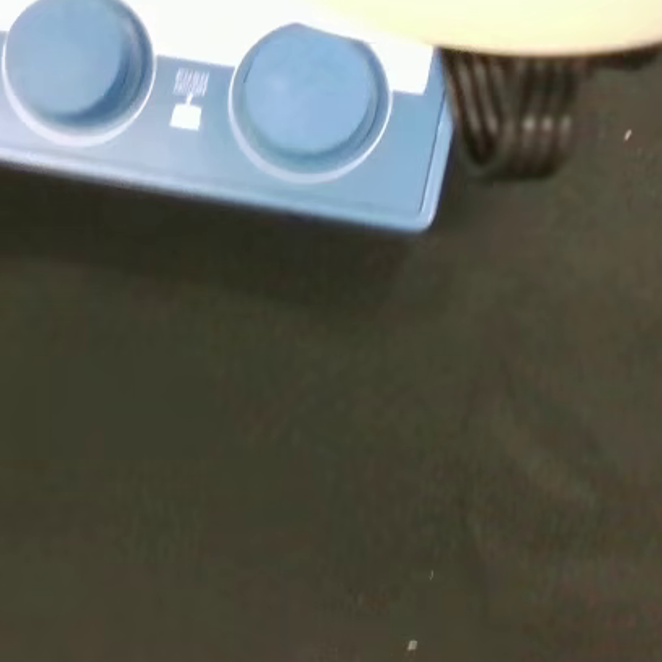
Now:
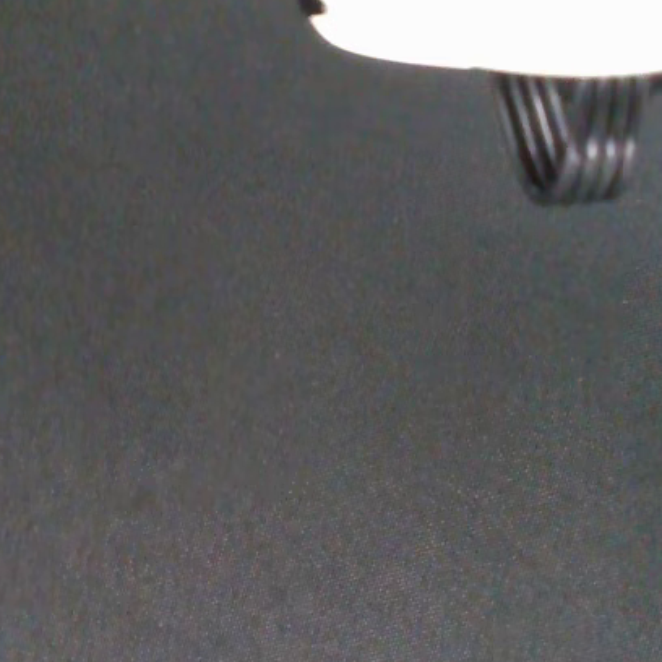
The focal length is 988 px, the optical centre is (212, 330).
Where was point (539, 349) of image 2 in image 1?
[298, 645]
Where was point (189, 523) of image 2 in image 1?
out of view
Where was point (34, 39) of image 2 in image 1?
out of view
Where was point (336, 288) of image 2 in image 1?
[128, 607]
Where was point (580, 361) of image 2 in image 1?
[332, 651]
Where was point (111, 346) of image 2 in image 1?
out of view
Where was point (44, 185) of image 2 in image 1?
out of view
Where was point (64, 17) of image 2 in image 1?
out of view
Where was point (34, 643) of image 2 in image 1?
out of view
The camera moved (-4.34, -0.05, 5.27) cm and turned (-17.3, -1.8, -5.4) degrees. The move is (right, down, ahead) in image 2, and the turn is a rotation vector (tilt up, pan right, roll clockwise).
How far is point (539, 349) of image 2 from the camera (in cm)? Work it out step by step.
Match in image 1: (298, 645)
Lens distortion: small
Corrected for the turn = (298, 645) rotated by (17.3, 1.8, 5.4) degrees = (310, 345)
Disparity in x = 310 - 539 = -229 px
Pixels from centre = 310 - 212 = 98 px
Depth = (focal length · move right - pixels from centre · move ahead) / disparity = (988 · (-4.34) - 98 · 5.27) / (-229) = (-4287.92 - 516.46) / (-229) = -4804.38 / (-229) = 21.0 cm
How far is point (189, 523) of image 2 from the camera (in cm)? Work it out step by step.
Match in image 1: out of view, so can't triangulate
Depth by eye ≈ 21.7 cm
